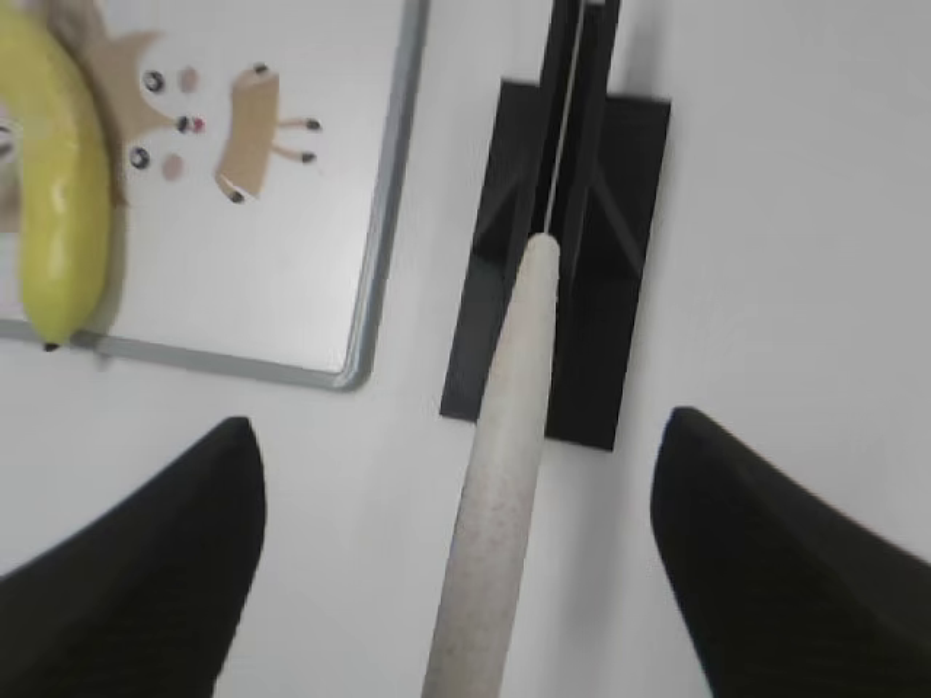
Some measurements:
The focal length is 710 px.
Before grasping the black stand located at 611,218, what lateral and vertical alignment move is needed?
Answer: right: 5.7 centimeters, then up: 0.1 centimeters
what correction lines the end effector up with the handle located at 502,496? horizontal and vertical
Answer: right: 1.1 centimeters, then down: 4.0 centimeters
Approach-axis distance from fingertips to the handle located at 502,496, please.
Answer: 4.4 centimeters
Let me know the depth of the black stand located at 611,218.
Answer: 25.7 centimeters
